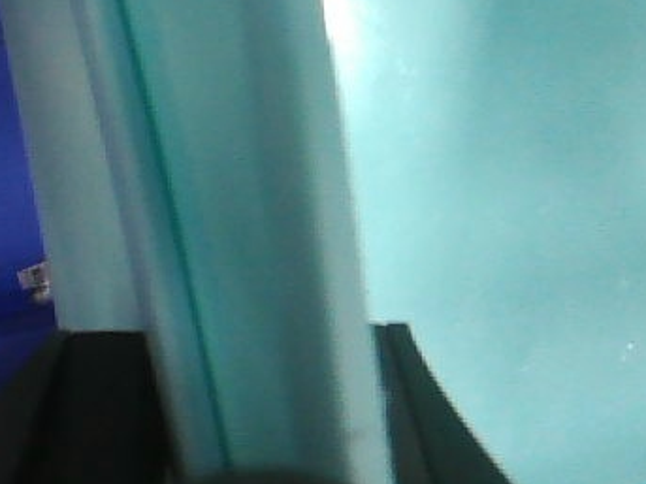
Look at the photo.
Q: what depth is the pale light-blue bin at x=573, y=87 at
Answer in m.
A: about 0.225 meters
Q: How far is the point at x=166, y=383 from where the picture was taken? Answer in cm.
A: about 9.6 centimeters
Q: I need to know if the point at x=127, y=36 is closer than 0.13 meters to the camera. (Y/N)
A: Y
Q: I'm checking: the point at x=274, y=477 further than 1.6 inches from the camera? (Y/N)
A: Y
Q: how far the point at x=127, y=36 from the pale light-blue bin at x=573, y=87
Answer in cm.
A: about 15.4 centimeters
